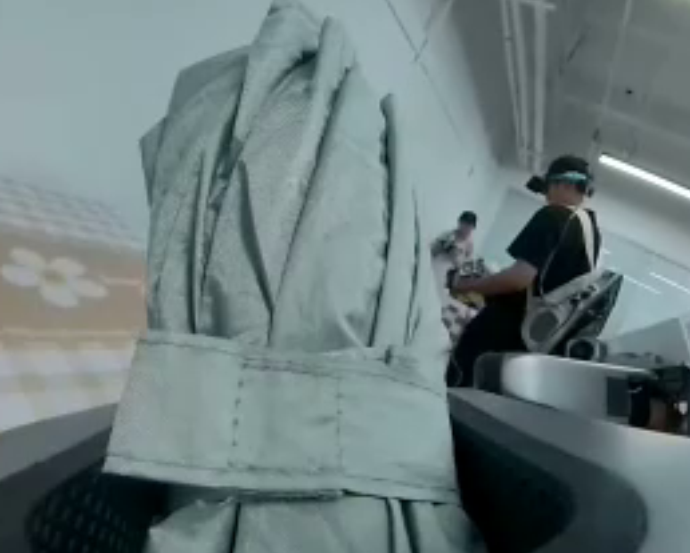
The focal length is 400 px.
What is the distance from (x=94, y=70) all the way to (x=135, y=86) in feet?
0.473

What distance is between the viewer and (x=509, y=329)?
1.595 meters

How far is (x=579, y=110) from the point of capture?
440.7 centimetres

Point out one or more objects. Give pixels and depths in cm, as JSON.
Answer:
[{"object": "strap", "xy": [282, 415], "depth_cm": 8.6}]

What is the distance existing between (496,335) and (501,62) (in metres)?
3.118

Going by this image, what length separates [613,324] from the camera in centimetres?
466.6

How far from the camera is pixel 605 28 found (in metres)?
3.020

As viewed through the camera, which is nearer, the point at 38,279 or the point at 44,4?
the point at 38,279

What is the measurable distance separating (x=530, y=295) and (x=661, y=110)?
4077 mm

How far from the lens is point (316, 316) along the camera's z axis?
0.096 meters

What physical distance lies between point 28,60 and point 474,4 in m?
2.964

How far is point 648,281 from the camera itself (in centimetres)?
452.1

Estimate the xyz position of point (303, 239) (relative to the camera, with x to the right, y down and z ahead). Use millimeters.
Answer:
(-10, -9, 96)

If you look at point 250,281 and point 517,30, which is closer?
point 250,281

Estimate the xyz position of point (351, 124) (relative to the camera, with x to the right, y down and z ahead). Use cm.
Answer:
(0.2, -4.1, 10.5)

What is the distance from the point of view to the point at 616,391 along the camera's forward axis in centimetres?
18.7

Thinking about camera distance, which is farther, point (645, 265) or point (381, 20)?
point (645, 265)

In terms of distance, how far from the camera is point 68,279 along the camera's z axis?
0.602m
